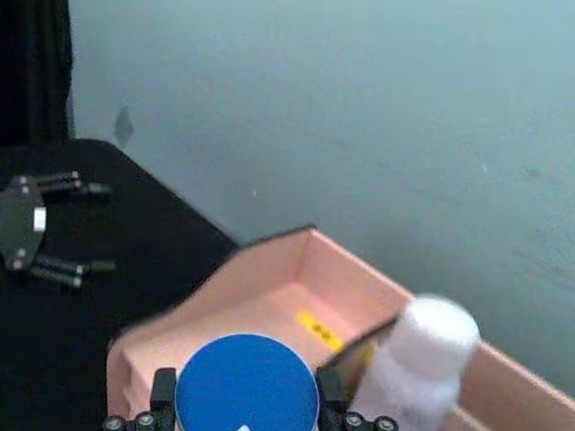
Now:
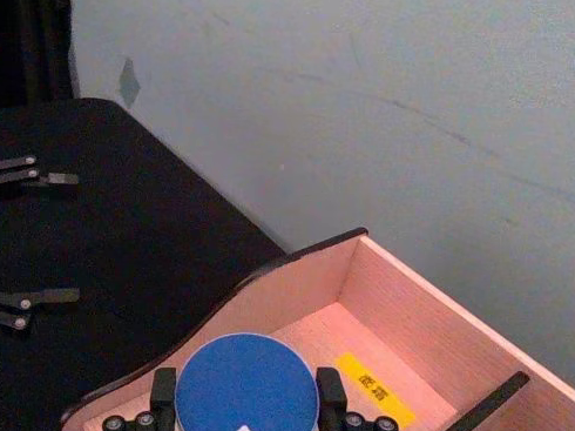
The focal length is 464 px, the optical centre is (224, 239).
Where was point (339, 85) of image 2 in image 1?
[296, 128]
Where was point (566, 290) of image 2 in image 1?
[453, 266]
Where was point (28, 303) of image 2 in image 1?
[82, 269]
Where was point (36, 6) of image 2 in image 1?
[43, 63]
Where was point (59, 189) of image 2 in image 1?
[95, 197]
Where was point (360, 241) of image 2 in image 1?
[311, 233]
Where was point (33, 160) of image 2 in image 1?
[77, 175]
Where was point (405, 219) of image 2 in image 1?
[347, 225]
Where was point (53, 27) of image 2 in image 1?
[56, 80]
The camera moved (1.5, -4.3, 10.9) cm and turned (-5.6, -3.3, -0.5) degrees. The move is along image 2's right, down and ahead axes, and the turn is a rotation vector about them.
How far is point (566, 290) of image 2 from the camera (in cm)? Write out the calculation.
Same point in image 1: (453, 266)
Lens distortion: small
With the camera's turn undone = (453, 266) rotated by (5.6, 3.3, 0.5) degrees = (487, 223)
Shift in x = 487 - 566 = -79 px
Pixels from centre = 487 - 224 = 263 px
Depth = (focal length * move right - pixels from centre * move ahead) / shift = (464 * 1.5 - 263 * 10.9) / (-79) = (696 - 2866.7) / (-79) = -2170.7 / (-79) = 27.5 cm
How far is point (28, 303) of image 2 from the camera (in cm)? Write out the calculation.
Same point in image 1: (82, 269)
Lens distortion: small
With the camera's turn undone = (82, 269) rotated by (5.6, 3.3, 0.5) degrees = (111, 222)
Shift in x = 111 - 28 = 83 px
Pixels from centre = 111 - 224 = -113 px
Depth = (focal length * move right - pixels from centre * move ahead) / shift = (464 * 1.5 - (-113) * 10.9) / 83 = (696 - (-1231.7)) / 83 = 1927.7 / 83 = 23.2 cm
